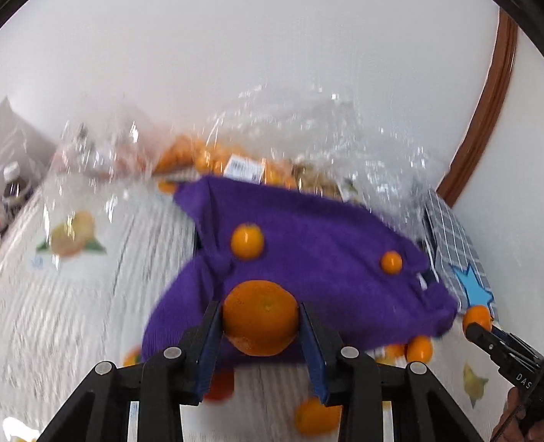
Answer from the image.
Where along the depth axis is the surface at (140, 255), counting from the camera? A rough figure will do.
~0.20 m
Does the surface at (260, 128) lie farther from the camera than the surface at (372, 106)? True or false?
false
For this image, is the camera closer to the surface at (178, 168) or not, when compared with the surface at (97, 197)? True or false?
false
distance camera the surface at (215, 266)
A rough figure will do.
~0.20 m
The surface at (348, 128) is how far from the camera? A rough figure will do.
~0.40 m
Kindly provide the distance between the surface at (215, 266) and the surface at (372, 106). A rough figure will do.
~0.48 m
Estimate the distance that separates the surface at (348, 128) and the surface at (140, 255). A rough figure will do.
~0.39 m
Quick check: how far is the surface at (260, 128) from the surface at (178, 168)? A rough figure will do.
~0.15 m
